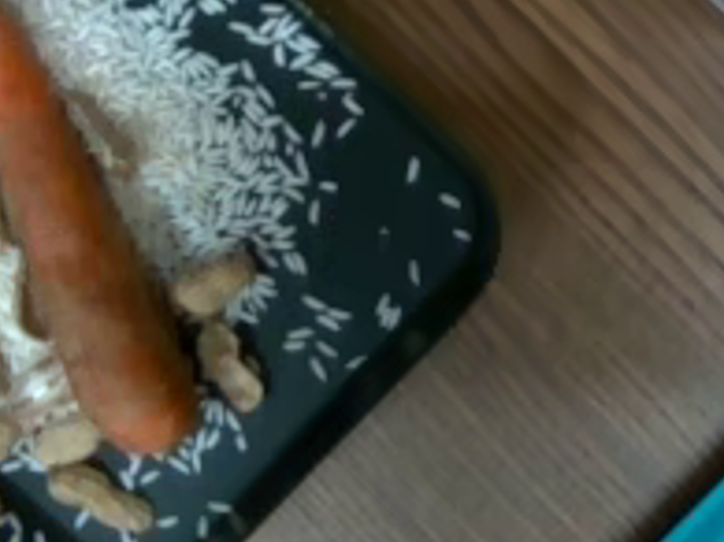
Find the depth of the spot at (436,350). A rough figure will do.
Estimated at 33 centimeters.
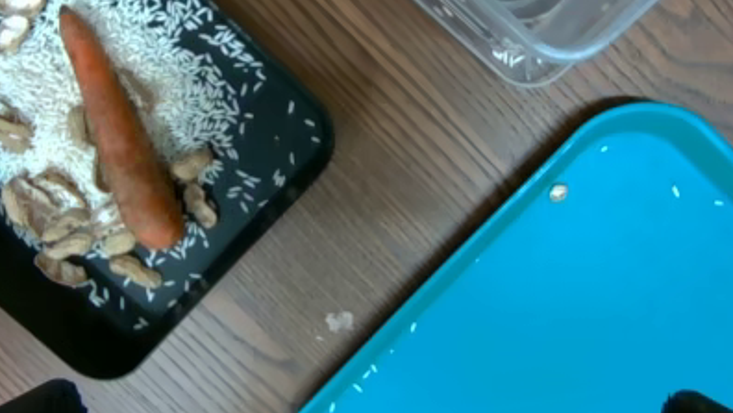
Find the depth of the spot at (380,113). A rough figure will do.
Estimated at 32 centimeters.
